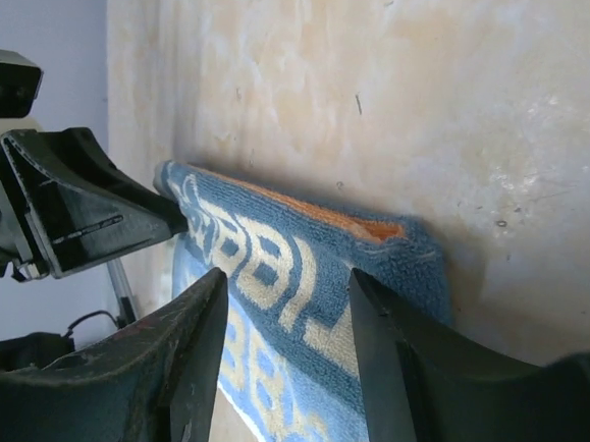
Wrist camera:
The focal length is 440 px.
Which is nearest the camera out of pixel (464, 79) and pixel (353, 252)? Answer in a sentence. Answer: Pixel (464, 79) is nearer.
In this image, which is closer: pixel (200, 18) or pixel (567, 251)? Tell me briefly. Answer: Pixel (567, 251).
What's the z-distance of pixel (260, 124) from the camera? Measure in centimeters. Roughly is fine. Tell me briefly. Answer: 22 centimetres, roughly.
